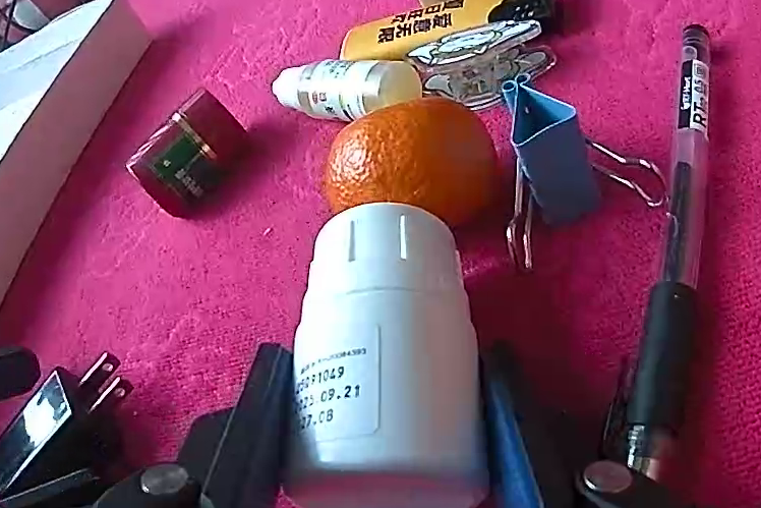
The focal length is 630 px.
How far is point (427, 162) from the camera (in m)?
0.14
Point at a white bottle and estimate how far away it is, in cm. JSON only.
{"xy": [387, 433], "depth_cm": 9.2}
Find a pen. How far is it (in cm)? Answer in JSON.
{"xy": [669, 318], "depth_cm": 10.9}
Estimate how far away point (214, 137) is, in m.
0.21
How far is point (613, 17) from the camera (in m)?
0.18
